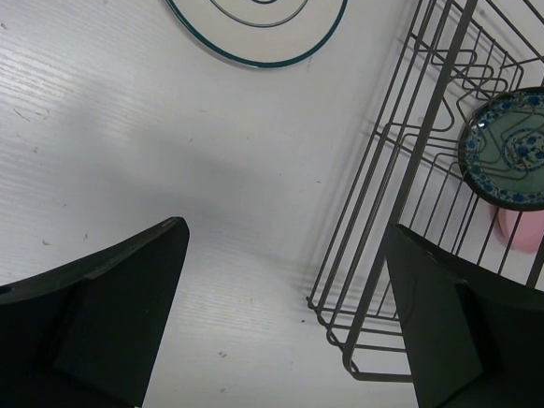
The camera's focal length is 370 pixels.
1. Reading the photo left to right like a line of English text, do you come to the dish rack at pixel column 472, row 48 after or before the photo's centre?
a: after
b: before
a
2. Stitching this image onto the left end of a panorama, would the teal plate at pixel column 503, row 138 sit nearer the stitch line than the far edge?
a: yes
b: no
a
